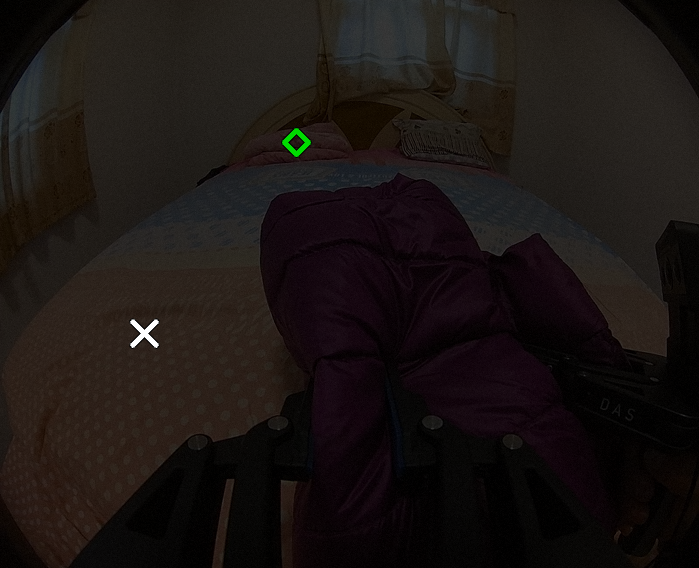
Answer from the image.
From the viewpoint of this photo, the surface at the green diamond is 47.0 inches away.
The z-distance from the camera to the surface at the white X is 10.1 inches.
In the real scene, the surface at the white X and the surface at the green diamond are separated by 49.9 inches, point to point.
